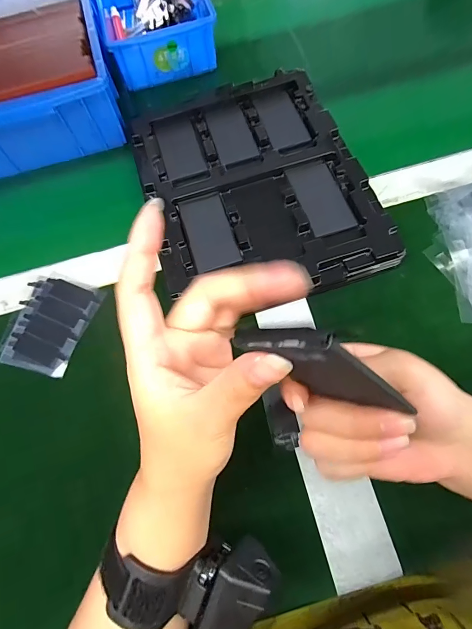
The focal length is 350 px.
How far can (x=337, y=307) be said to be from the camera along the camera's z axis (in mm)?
334

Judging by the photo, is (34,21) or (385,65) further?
(385,65)

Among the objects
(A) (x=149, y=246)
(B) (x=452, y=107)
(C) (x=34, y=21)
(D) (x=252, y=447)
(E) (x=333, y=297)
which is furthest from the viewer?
(B) (x=452, y=107)

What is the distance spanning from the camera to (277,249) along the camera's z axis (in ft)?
1.074

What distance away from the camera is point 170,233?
1.119 ft

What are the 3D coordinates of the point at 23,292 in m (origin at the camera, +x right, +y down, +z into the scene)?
(-0.219, -0.023, 0.359)

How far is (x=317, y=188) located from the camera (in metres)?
0.352

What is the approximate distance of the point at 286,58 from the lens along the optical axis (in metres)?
0.762

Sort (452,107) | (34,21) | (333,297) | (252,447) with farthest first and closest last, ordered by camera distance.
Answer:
(452,107) > (34,21) > (333,297) > (252,447)

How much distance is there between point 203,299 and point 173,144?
28.5cm

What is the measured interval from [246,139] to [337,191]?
119 millimetres

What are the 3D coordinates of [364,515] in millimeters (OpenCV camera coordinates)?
(99, 155, 269)

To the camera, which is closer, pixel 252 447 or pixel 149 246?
pixel 149 246

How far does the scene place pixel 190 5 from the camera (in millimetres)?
485

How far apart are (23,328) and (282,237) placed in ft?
0.885

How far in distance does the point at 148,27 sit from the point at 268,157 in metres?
0.279

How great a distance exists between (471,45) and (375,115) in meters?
0.240

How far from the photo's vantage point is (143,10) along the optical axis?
0.466m

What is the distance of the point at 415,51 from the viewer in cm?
67.9

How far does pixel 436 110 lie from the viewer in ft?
2.352

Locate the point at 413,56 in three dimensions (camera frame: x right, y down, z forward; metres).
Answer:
(0.352, -0.510, 0.689)

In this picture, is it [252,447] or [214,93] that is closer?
[252,447]

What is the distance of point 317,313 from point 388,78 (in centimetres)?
70.3
